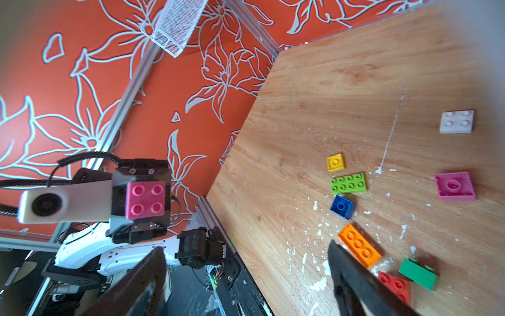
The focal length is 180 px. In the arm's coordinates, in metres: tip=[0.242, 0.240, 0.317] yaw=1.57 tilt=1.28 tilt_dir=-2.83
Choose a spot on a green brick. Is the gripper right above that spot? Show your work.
Green brick: at (421, 274)
Where the gripper would land: (400, 289)
Offset right in the picture ≈ 0.035 m
Offset up in the picture ≈ 0.011 m
Picture right, in the arm's axes = (cos(yaw), sin(yaw)) = (cos(1.57), sin(1.57)) = (0.001, 1.000)
Picture up, in the arm's axes = (-sin(yaw), cos(yaw)) = (-1.000, 0.001)
Move = offset right × picture right + offset up × picture up = 0.035 × (0.001, 1.000) + 0.011 × (-1.000, 0.001) = (-0.011, 0.035) m
Goal = tip + move = (0.242, 0.240) + (-0.011, 0.035) = (0.231, 0.275) m
Length of the move = √((-0.011)² + 0.035²) = 0.037 m
Lined up (within 0.02 m)? 0.037 ≥ 0.02, so no
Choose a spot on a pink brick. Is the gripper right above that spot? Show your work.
Pink brick: at (144, 193)
Where the gripper would land: (400, 289)
Offset right in the picture ≈ -0.118 m
Offset up in the picture ≈ 0.064 m
Picture right, in the arm's axes = (cos(yaw), sin(yaw)) = (cos(1.57), sin(1.57)) = (0.001, 1.000)
Picture up, in the arm's axes = (-sin(yaw), cos(yaw)) = (-1.000, 0.001)
Move = offset right × picture right + offset up × picture up = -0.118 × (0.001, 1.000) + 0.064 × (-1.000, 0.001) = (-0.064, -0.118) m
Goal = tip + move = (0.242, 0.240) + (-0.064, -0.118) = (0.178, 0.122) m
Length of the move = √((-0.064)² + (-0.118)²) = 0.134 m
Lined up (within 0.02 m)? 0.134 ≥ 0.02, so no
